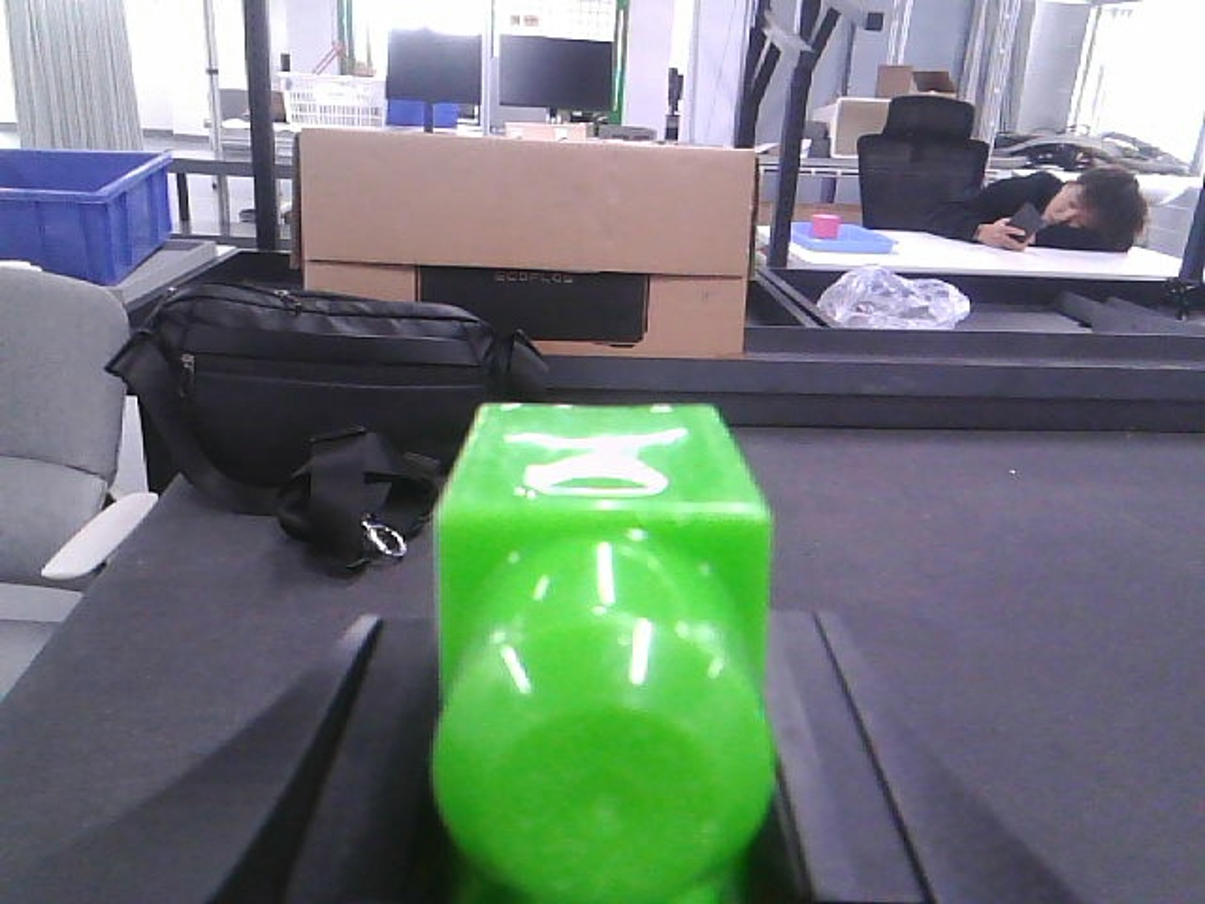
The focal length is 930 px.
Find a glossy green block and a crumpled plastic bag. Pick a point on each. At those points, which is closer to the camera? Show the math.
Glossy green block: at (603, 545), depth ≈ 8.3 cm
Crumpled plastic bag: at (895, 294), depth ≈ 169.8 cm
Depths: 8.3 < 169.8
Closer to the camera: glossy green block
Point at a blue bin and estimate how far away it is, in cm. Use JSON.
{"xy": [76, 208], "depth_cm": 133.3}
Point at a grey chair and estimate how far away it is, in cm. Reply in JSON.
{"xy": [55, 434], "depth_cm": 111.9}
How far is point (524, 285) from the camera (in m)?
0.939
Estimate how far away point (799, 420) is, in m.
0.991
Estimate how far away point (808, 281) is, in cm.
183.5
